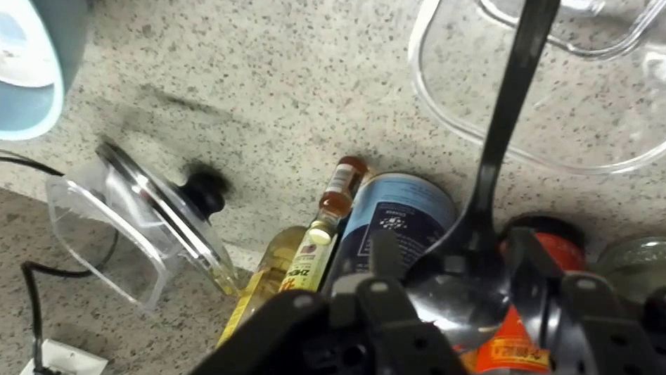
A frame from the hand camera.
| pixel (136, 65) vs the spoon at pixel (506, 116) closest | the spoon at pixel (506, 116) |
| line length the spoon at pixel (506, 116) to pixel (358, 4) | 20 cm |
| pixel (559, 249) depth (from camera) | 37 cm |
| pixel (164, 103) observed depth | 45 cm |
